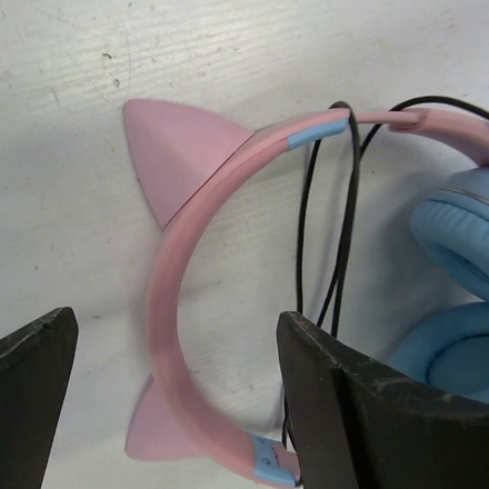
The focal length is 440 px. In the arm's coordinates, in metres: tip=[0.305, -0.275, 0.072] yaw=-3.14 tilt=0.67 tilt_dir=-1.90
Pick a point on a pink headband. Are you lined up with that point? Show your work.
Pink headband: pixel (171, 289)
Spot straight below the gripper: (160, 295)
Error right in the image ≈ 0.004 m
Error up in the image ≈ 0.003 m
Image right, in the arm's axes = (cos(yaw), sin(yaw)) = (cos(-3.14), sin(-3.14)) = (-1.000, -0.002)
Image up, in the arm's axes = (-sin(yaw), cos(yaw)) = (0.002, -1.000)
Move = error right · image right + error up · image up = 0.004 · (-1.000, -0.002) + 0.003 · (0.002, -1.000) = (-0.004, -0.003) m
New position = tip + move = (0.305, -0.275) + (-0.004, -0.003) = (0.301, -0.278) m
Length of the move = √((-0.004)² + (-0.003)²) = 0.005 m
Lined up (within 0.02 m)? 0.005 < 0.02, so yes
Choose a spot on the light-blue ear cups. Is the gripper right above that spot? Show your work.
Light-blue ear cups: pixel (488, 238)
Spot straight below the gripper: (160, 295)
Error right in the image ≈ 0.117 m
Error up in the image ≈ 0.026 m
Image right, in the arm's axes = (cos(yaw), sin(yaw)) = (cos(-3.14), sin(-3.14)) = (-1.000, -0.002)
Image up, in the arm's axes = (-sin(yaw), cos(yaw)) = (0.002, -1.000)
Move = error right · image right + error up · image up = 0.117 · (-1.000, -0.002) + 0.026 · (0.002, -1.000) = (-0.117, -0.026) m
New position = tip + move = (0.305, -0.275) + (-0.117, -0.026) = (0.188, -0.301) m
Length of the move = √((-0.117)² + (-0.026)²) = 0.120 m
Lined up (within 0.02 m)? 0.120 ≥ 0.02, so no
